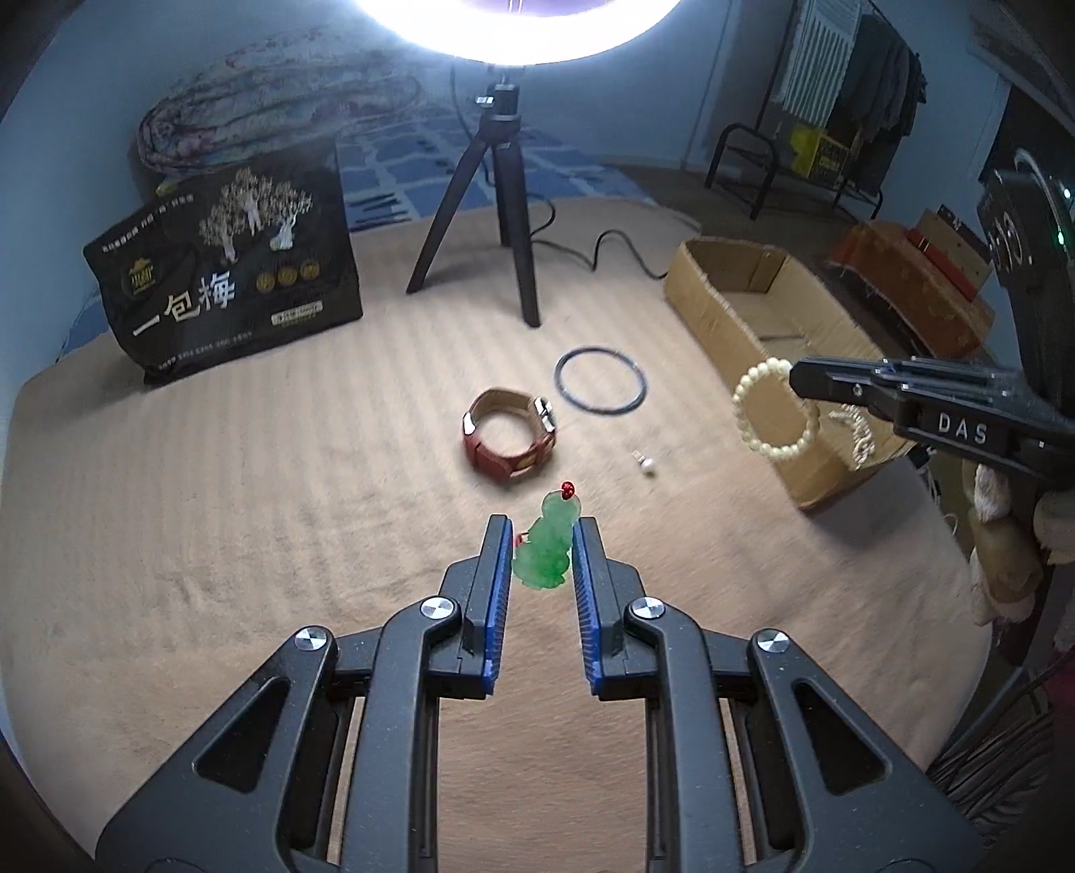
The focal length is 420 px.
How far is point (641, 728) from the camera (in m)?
0.173
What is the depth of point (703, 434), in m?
0.297
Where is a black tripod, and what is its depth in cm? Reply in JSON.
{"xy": [502, 119], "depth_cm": 25.1}
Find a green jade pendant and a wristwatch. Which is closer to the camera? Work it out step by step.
Green jade pendant: at (543, 556), depth: about 11.5 cm
Wristwatch: at (502, 468), depth: about 24.7 cm
Compare the depths: 11.5 < 24.7
Answer: green jade pendant
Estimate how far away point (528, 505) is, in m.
0.248
